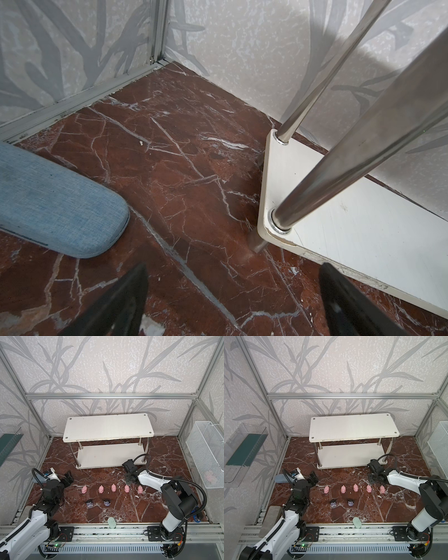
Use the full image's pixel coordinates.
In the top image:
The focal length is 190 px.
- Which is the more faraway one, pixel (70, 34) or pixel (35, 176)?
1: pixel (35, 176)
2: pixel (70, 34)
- 2
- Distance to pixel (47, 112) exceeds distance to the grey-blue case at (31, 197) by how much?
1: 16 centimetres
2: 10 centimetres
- 1
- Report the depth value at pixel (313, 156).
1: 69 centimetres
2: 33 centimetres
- 2
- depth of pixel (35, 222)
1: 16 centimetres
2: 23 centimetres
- 1
